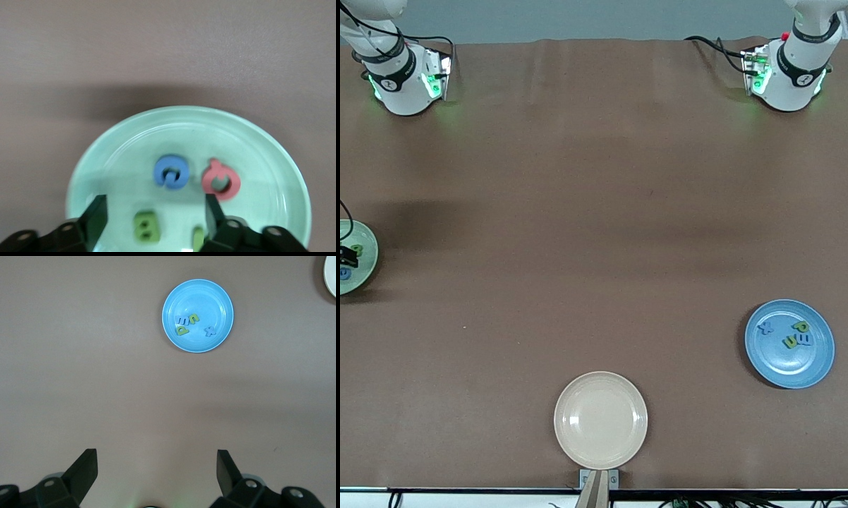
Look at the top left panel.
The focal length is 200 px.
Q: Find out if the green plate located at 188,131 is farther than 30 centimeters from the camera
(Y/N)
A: N
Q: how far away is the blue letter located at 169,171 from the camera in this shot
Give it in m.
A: about 0.180 meters
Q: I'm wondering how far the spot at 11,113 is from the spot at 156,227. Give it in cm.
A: about 17.1 centimeters
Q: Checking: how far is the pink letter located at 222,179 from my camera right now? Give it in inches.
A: about 7.0 inches
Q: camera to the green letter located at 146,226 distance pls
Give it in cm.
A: about 18.9 centimeters
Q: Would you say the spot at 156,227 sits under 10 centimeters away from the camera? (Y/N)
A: N
